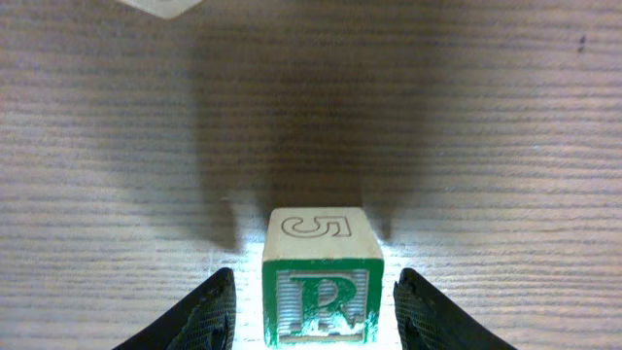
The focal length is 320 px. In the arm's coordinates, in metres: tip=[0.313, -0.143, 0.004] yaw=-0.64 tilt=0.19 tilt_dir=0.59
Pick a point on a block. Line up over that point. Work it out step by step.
Block: at (323, 268)
Where the gripper would land: (310, 287)
Offset right in the image ~ 0.001 m
Offset up in the image ~ 0.017 m
Image right, in the arm's axes = (cos(yaw), sin(yaw)) = (cos(-0.64), sin(-0.64)) = (0.802, -0.597)
Image up, in the arm's axes = (-sin(yaw), cos(yaw)) = (0.597, 0.802)
Move = offset right * image right + offset up * image up = 0.001 * (0.802, -0.597) + 0.017 * (0.597, 0.802) = (0.011, 0.013) m
Goal = tip + move = (0.313, -0.143) + (0.011, 0.013) = (0.324, -0.130) m
Length of the move = sqrt(0.011**2 + 0.013**2) = 0.017 m
Already lined up (within 0.02 m)? 0.017 < 0.02, so yes
